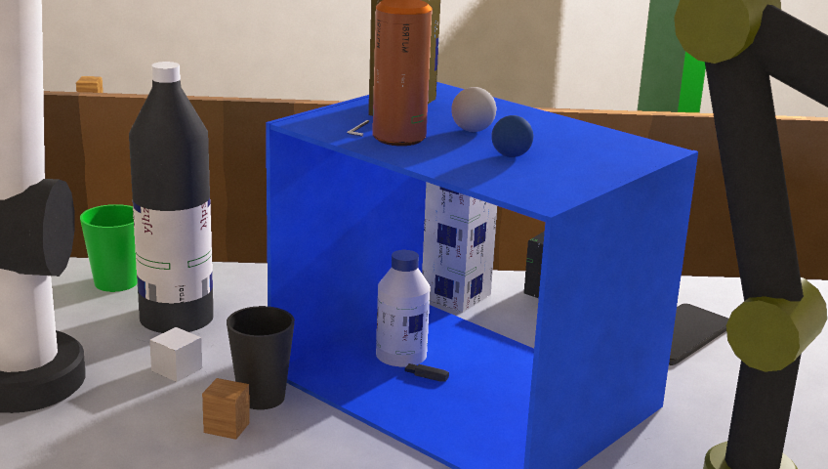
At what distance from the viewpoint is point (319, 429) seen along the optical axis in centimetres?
120.9

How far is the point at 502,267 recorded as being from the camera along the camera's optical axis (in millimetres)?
1971

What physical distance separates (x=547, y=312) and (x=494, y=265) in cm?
94.3

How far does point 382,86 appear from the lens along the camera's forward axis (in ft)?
3.691

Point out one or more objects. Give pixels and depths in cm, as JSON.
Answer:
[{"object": "block", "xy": [176, 354], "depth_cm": 127.2}, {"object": "bottle", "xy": [402, 312], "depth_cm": 129.7}]

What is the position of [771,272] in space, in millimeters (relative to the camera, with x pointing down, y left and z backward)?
(33, -311, -1026)

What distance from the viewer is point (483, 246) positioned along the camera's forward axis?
1.468m

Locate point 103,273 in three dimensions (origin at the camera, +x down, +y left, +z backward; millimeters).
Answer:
(48, 387, -1470)

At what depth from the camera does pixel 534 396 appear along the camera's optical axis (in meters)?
1.054

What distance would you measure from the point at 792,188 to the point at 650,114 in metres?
0.271

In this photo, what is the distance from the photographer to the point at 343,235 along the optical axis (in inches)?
52.39

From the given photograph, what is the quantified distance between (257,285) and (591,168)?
564mm

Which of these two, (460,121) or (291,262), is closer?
(460,121)

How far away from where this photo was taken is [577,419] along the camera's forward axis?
1.130 metres

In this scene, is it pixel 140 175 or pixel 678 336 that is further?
pixel 678 336

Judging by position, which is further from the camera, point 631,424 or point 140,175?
point 140,175

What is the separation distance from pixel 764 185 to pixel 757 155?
0.086 ft

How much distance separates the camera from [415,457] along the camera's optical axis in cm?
116.8
